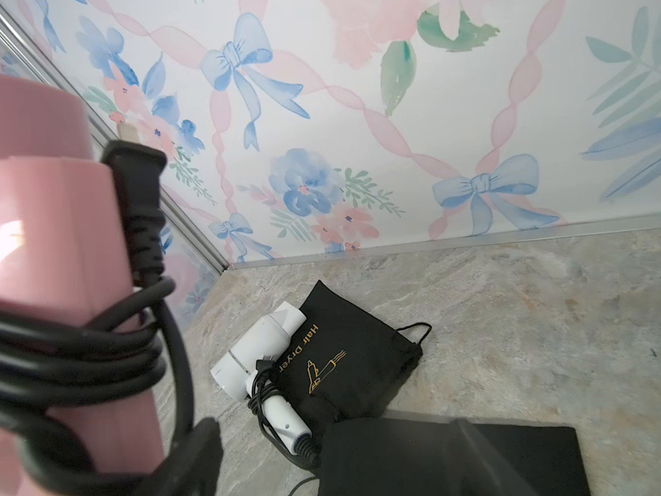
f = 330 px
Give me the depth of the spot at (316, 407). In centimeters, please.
Roughly 45.1 centimeters.
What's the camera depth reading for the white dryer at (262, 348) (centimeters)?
Roughly 51.8 centimeters.
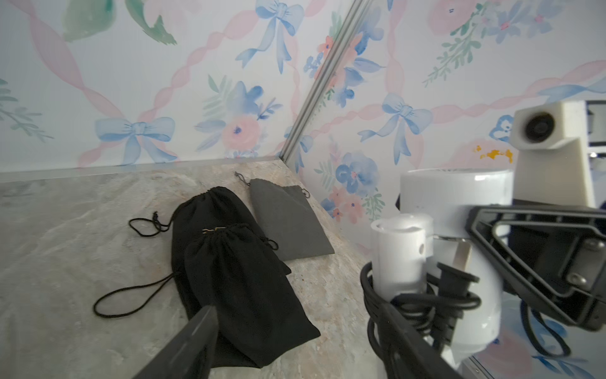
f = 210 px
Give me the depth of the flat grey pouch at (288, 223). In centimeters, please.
Roughly 56.4 centimeters.
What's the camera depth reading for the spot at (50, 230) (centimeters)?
Roughly 32.4 centimeters.
